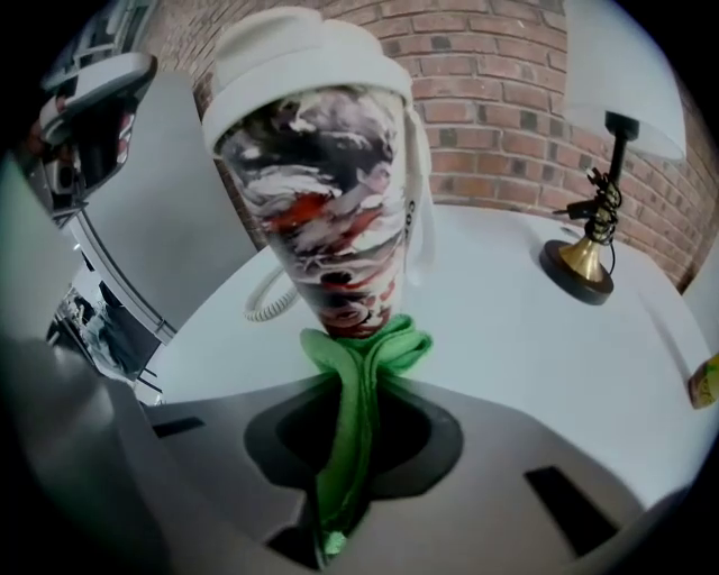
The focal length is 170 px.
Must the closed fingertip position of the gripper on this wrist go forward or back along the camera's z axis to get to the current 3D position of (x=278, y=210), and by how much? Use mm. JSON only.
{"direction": "back", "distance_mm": 45}

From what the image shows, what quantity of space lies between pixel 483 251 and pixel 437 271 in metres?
0.100

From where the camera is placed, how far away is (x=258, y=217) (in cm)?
6.1

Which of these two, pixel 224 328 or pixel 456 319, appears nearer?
pixel 456 319

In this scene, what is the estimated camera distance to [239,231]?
0.629 metres

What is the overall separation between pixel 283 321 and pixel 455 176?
486mm

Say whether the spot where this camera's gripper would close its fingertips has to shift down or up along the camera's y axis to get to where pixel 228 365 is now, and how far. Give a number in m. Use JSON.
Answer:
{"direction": "down", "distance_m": 0.040}

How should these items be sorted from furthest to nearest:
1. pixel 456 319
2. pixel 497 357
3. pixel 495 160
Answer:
1. pixel 495 160
2. pixel 456 319
3. pixel 497 357

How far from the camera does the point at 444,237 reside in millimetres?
283

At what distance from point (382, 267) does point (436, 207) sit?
40.8cm

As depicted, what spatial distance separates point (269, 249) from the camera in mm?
377

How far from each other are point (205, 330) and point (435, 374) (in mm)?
326

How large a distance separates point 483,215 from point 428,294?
308 mm

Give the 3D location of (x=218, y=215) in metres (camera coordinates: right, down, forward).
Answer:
(-0.567, -0.287, 0.526)

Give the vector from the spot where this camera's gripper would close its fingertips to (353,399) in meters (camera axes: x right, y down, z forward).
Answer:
(0.002, 0.014, -0.015)

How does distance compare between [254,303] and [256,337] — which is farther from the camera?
[254,303]

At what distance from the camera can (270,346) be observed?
0.567ft

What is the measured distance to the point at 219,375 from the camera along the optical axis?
152 mm

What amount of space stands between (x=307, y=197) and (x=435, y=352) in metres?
0.152

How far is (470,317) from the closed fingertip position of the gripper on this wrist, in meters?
0.134

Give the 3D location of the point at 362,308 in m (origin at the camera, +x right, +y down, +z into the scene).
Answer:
(0.000, 0.011, 0.092)

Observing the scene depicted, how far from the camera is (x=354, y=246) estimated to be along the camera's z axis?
80mm

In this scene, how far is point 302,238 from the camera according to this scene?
0.071 meters

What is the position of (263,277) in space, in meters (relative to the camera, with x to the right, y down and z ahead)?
(-0.180, -0.017, 0.286)

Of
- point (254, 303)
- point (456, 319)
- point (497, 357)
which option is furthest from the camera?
point (254, 303)

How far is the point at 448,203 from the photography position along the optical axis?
40.3 cm
